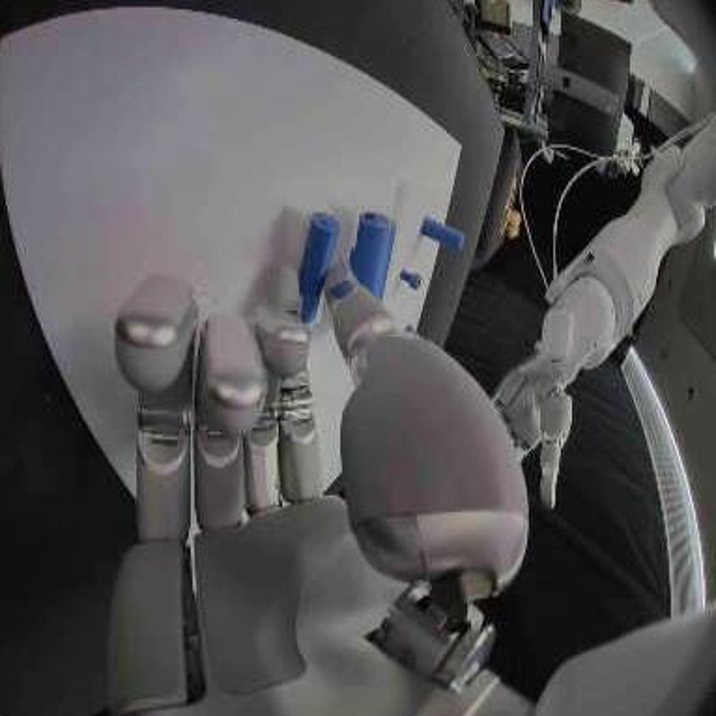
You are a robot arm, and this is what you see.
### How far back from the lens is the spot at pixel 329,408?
I'd estimate 237 millimetres.

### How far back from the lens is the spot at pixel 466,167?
I'd estimate 317 millimetres.

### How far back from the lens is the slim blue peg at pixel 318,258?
I'd estimate 120 millimetres.

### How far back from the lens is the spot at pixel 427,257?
I'd estimate 297 millimetres.

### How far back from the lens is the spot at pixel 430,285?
I'd estimate 385 millimetres.

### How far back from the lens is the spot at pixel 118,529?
I'd estimate 88 millimetres.

